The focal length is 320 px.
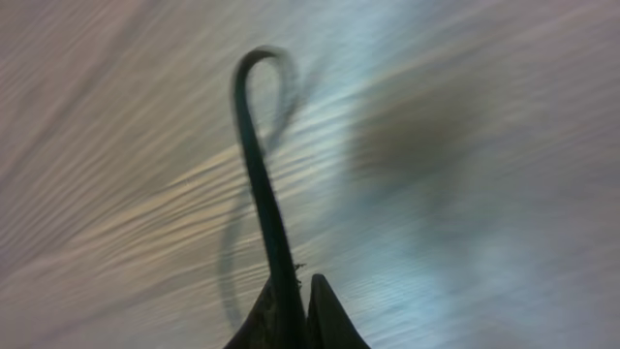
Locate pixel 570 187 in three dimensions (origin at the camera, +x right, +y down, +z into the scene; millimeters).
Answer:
(158, 9, 188)

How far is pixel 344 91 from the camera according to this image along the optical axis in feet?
0.660

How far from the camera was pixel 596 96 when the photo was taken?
0.565 feet

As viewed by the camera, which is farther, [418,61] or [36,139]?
[36,139]

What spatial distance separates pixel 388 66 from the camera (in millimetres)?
191

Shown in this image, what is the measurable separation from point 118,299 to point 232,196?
0.173 meters

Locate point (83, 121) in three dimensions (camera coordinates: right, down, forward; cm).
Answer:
(-18.1, -4.2, 25.3)

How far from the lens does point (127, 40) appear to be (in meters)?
0.225

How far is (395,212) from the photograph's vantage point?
0.216 m

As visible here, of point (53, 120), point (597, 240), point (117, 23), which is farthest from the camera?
point (53, 120)

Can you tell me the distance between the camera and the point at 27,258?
0.314 m

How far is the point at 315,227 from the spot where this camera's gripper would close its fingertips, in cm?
13.8

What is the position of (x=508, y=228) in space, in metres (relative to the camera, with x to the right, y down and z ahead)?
(0.130, 0.036, 0.202)

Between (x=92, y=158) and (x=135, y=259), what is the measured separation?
9.5 cm

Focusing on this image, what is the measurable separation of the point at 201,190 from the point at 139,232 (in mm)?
78

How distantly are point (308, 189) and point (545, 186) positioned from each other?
149mm

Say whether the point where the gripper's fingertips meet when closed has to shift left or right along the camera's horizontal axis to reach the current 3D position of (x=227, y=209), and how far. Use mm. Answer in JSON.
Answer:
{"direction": "left", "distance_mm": 62}

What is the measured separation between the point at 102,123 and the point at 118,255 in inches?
4.73

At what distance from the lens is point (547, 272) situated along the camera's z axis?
204mm

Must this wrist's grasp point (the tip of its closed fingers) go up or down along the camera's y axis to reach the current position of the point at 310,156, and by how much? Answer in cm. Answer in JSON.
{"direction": "up", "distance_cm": 4.6}

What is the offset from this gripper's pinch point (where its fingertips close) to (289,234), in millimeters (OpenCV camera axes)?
(-14, 11, 144)

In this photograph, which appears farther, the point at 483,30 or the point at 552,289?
the point at 552,289

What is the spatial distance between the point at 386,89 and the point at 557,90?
0.094 metres

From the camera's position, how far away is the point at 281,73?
0.678ft

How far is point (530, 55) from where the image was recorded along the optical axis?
0.570ft

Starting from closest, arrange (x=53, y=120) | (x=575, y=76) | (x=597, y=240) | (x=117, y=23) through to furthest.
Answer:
(x=575, y=76), (x=597, y=240), (x=117, y=23), (x=53, y=120)

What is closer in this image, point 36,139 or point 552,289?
point 552,289
